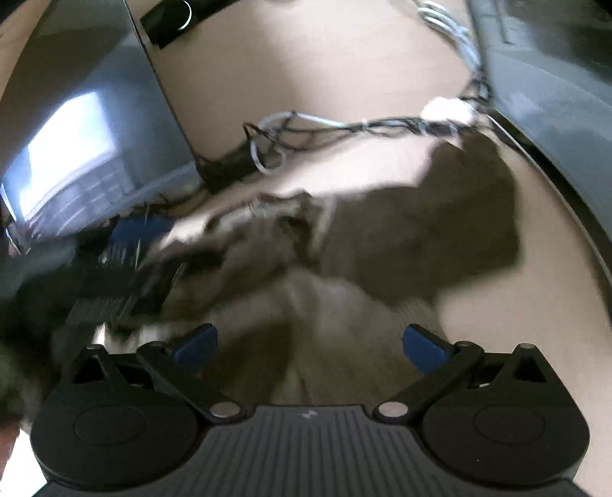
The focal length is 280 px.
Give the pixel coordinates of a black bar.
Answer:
[168, 18]

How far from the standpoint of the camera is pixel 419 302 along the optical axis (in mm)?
185

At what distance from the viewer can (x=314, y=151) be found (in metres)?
0.441

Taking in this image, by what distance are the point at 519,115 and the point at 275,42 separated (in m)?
0.366

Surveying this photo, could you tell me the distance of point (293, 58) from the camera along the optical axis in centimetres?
36.3

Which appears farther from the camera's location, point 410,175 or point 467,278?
point 410,175

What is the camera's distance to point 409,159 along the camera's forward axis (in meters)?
0.334

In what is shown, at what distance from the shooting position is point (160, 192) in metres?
0.324

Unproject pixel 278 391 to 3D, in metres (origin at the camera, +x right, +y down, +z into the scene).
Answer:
(-0.020, 0.080, 0.162)

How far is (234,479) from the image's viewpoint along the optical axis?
0.119ft

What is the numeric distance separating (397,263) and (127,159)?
0.352m

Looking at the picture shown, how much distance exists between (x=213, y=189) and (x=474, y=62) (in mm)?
482

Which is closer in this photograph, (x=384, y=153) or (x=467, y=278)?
(x=467, y=278)

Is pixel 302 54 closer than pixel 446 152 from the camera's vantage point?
No

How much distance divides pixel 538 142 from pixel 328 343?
0.920ft

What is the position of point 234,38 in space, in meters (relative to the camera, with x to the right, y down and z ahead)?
(-0.124, -0.365, 0.343)

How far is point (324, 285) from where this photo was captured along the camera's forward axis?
0.733 ft

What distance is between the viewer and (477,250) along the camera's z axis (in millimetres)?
190
